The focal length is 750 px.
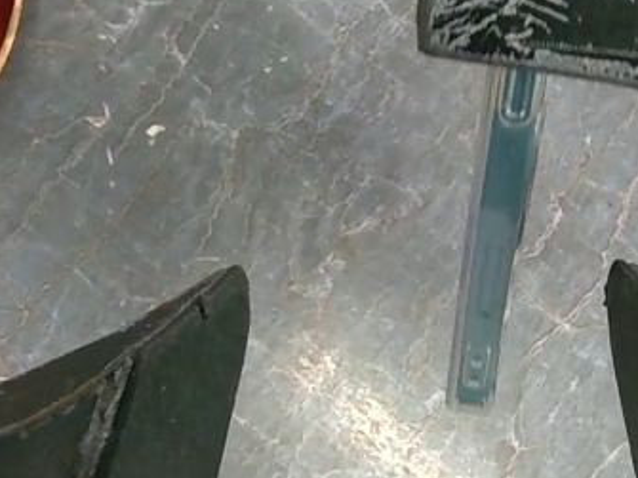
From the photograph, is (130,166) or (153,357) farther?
(130,166)

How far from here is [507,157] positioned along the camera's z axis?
0.406 feet

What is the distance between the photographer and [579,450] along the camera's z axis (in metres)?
0.379

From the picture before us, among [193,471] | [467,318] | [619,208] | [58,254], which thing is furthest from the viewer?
[619,208]

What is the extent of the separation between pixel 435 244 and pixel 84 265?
0.542 feet

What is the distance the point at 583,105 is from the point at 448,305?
15.3 centimetres

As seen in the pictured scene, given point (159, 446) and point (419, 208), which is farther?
point (419, 208)

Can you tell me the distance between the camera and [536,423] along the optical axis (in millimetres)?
377

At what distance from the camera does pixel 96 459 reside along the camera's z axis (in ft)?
0.301

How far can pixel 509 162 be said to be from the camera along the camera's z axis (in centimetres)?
12.4

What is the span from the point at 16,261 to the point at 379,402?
0.561ft

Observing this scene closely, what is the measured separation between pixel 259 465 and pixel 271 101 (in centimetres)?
17.2

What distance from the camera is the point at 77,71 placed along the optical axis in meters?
0.358

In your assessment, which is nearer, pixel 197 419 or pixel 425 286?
pixel 197 419

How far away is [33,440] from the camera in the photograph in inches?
3.11

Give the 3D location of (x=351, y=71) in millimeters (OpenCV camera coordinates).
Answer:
(18, -89, 392)

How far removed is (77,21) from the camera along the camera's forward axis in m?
0.363

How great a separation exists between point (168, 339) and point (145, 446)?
0.015 metres

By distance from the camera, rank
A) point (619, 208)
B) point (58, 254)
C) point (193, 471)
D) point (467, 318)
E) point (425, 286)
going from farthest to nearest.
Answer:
point (619, 208) > point (425, 286) > point (58, 254) > point (467, 318) > point (193, 471)

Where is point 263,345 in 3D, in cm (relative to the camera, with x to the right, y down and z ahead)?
(-2.4, 4.8, 35.3)

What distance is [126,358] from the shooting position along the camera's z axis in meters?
0.103

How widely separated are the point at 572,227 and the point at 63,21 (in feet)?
0.919

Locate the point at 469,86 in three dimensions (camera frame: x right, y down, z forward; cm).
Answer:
(8.4, -8.6, 40.8)
